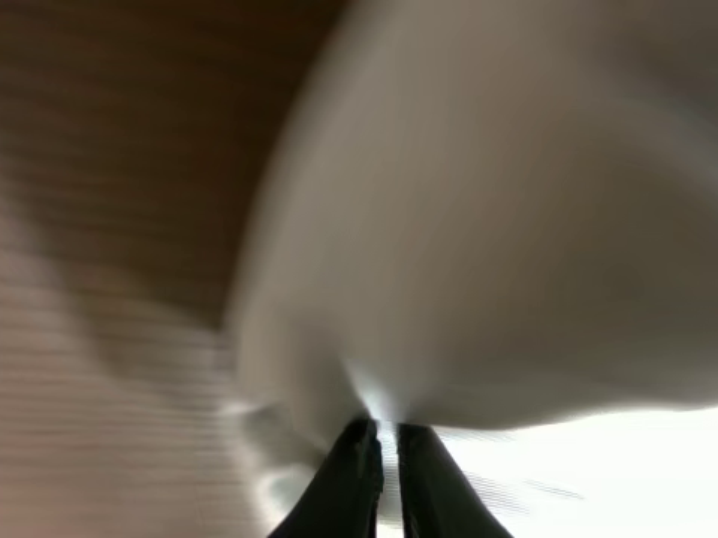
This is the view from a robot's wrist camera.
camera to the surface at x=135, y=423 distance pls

Roughly 9.3 cm.

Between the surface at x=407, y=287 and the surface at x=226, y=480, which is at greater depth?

The surface at x=226, y=480.

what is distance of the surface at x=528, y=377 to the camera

Roughly 10.0 cm.

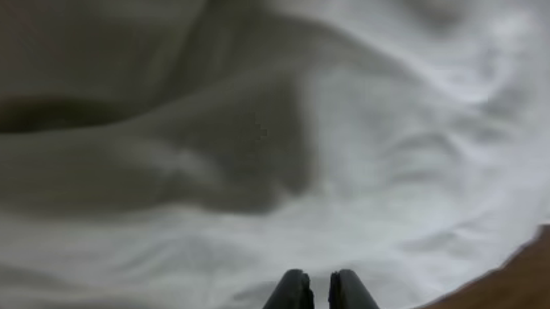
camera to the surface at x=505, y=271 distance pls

Roughly 23.5 cm.

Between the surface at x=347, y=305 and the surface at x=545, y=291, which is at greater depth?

The surface at x=545, y=291.

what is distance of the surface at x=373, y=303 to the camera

Roughly 7.5 cm.

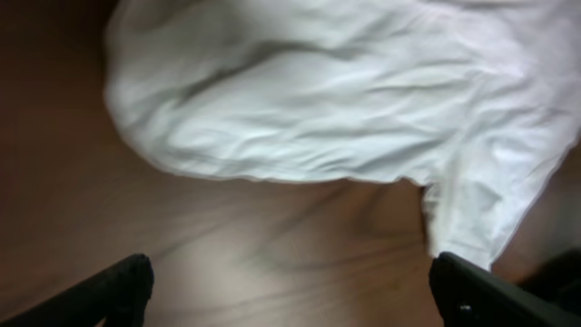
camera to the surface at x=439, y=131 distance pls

Roughly 28.6 cm.

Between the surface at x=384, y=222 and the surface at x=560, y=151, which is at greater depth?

The surface at x=560, y=151.

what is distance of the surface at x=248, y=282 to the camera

Roughly 24.2 cm.

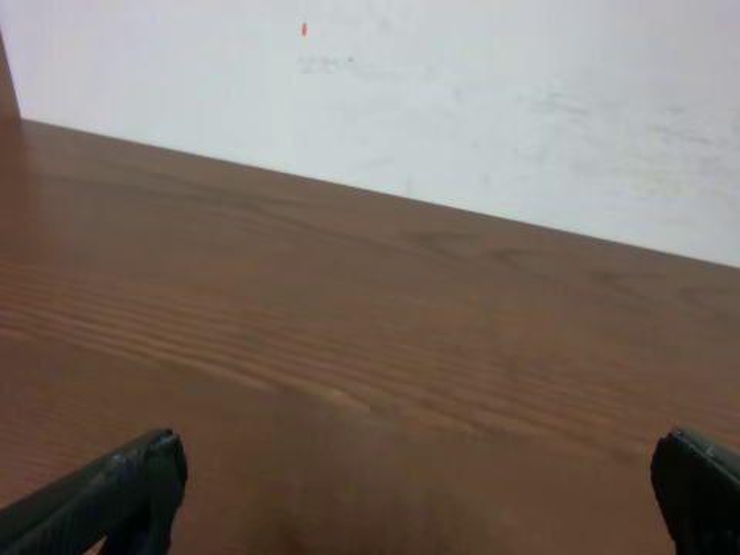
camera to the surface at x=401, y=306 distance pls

Roughly 42.4 cm.

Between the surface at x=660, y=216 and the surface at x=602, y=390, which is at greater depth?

The surface at x=660, y=216.

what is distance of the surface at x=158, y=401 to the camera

Roughly 31.1 cm.

